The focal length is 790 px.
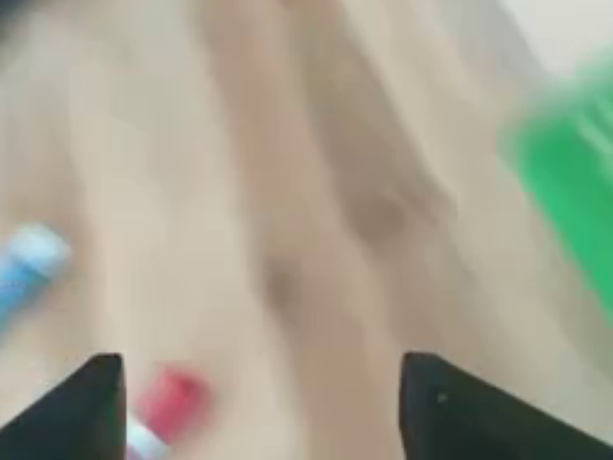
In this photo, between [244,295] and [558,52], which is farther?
[244,295]

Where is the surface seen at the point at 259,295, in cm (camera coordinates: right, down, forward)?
(-2.1, 2.7, 32.6)

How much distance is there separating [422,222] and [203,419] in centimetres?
11.8

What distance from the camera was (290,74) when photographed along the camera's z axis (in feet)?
1.18

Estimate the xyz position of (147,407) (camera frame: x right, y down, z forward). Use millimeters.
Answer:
(-66, 73, 316)

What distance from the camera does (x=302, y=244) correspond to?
32.4 centimetres

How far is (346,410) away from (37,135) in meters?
0.26

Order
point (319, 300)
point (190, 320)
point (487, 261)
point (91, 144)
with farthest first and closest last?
1. point (91, 144)
2. point (190, 320)
3. point (319, 300)
4. point (487, 261)

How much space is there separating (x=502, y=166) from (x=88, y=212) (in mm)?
211

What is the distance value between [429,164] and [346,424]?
10.2 cm

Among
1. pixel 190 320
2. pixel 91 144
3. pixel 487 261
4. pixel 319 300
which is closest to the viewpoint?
pixel 487 261

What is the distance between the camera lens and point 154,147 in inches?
15.37

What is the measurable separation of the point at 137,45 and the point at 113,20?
1.33 inches

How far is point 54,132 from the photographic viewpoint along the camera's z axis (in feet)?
1.44

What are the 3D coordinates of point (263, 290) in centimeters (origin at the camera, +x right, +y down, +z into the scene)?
(-1.9, 2.5, 32.5)

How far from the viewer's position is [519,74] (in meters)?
0.30

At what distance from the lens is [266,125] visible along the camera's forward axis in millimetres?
356

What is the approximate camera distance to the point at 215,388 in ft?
1.05

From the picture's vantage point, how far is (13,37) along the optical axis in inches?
19.58

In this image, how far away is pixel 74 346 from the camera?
37.1cm

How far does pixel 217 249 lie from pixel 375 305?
0.08 m

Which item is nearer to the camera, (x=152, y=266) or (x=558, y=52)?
(x=558, y=52)

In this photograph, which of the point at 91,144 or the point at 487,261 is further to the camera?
the point at 91,144
